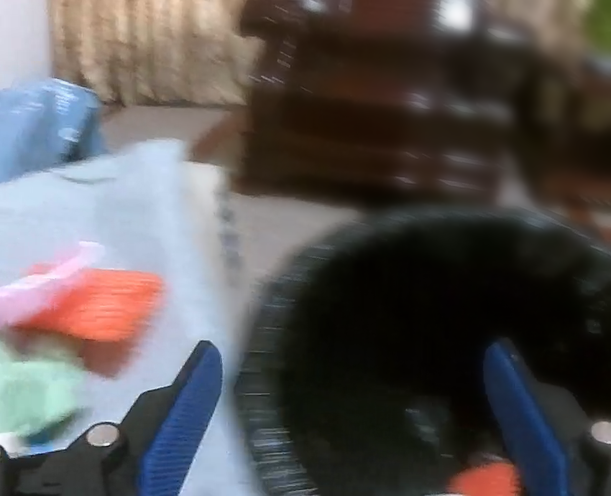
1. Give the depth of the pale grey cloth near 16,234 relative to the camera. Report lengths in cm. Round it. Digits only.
36
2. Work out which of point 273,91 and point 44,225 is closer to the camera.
point 44,225
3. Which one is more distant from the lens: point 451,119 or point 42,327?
point 451,119
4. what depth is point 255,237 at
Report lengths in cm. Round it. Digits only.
121
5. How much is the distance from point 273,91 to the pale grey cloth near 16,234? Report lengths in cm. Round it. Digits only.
94
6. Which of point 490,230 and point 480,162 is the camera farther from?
point 480,162
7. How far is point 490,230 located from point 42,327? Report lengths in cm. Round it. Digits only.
35
